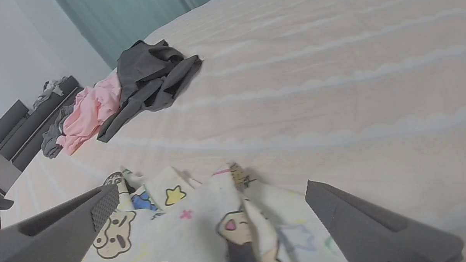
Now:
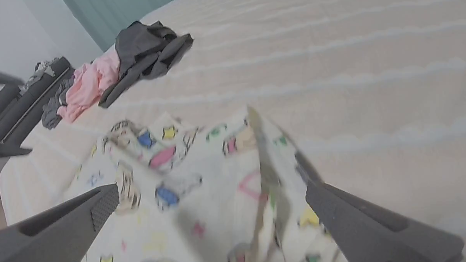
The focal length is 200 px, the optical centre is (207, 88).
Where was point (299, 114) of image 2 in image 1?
[356, 179]
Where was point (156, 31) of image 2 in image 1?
[160, 53]
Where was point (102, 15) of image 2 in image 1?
[109, 33]
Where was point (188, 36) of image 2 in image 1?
[196, 58]
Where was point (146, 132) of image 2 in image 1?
[144, 192]
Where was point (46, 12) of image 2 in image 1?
[53, 31]
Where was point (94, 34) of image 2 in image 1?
[102, 52]
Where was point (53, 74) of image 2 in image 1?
[61, 94]
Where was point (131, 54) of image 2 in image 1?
[132, 79]
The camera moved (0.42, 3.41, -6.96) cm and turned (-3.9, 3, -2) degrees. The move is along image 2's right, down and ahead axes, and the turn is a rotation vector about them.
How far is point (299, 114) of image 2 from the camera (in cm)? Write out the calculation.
Match in image 1: (356, 179)
Lens distortion: too large to triangulate
Depth by eye ~ 19.6 cm
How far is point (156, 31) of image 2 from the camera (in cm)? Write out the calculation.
Match in image 1: (160, 53)
Lens distortion: small
Corrected for the turn = (160, 53) rotated by (3.9, -3, 2) degrees = (150, 36)
Shift in x = 150 - 156 = -6 px, too small to triangulate
Depth by eye ~ 53.2 cm
